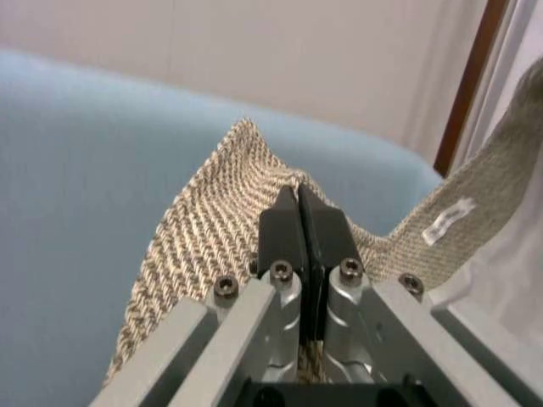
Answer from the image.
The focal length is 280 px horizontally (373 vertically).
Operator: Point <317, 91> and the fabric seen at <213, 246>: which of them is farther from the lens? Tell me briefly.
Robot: Point <317, 91>, by depth.
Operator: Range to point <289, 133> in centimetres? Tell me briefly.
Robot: I'd estimate 52.4 cm.
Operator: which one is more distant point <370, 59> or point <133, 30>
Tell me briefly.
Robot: Point <370, 59> is further away.
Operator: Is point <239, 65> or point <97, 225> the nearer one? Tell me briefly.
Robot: I'd say point <97, 225>.
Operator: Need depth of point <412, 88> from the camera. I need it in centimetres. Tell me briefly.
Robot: Roughly 80.8 cm.
